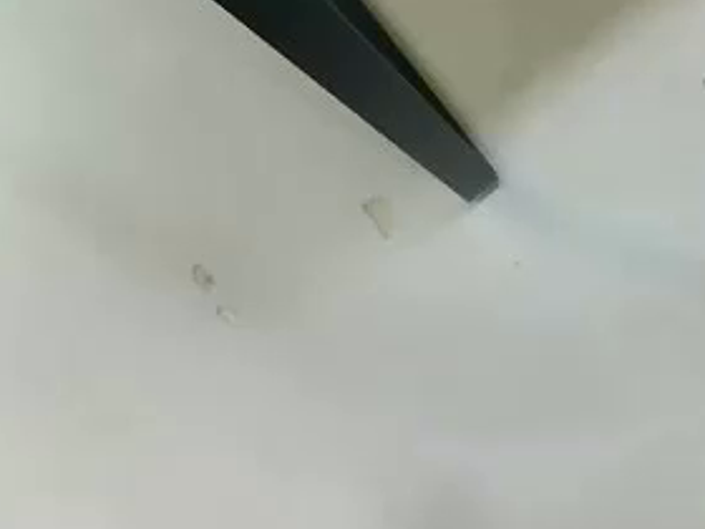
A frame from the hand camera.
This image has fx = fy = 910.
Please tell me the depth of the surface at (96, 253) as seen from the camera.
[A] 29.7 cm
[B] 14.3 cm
[A]
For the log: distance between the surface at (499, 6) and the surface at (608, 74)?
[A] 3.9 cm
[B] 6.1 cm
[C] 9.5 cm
[A]
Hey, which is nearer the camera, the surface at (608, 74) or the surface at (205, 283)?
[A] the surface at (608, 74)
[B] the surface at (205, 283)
[A]
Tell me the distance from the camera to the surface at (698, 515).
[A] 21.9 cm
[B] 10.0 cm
[A]
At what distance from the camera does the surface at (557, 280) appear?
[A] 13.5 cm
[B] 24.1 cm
[B]
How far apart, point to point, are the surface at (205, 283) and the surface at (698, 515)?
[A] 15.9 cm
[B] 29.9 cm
[A]
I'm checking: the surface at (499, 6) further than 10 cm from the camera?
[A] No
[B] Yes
[B]
